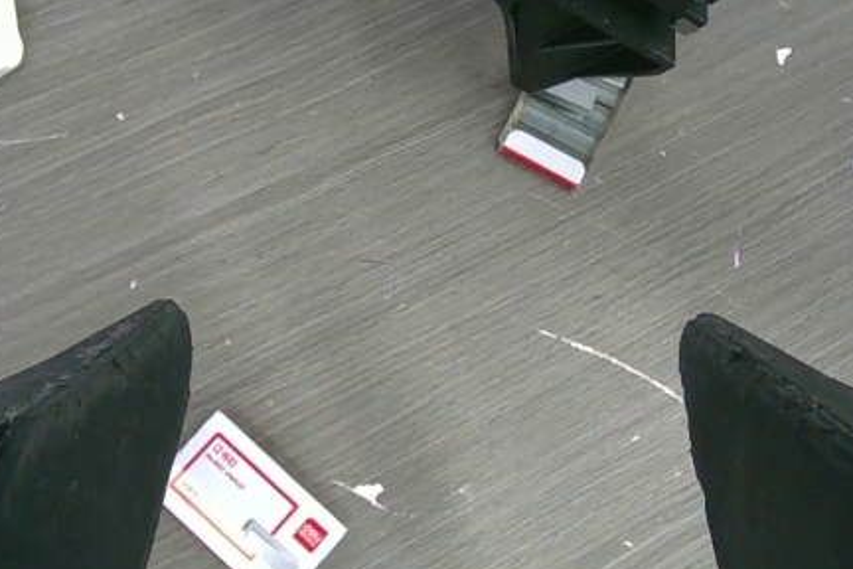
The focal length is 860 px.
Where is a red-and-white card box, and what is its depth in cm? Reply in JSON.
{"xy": [237, 502], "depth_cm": 32.1}
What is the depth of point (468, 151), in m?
0.38
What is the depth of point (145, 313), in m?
0.14
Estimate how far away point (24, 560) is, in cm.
9.0
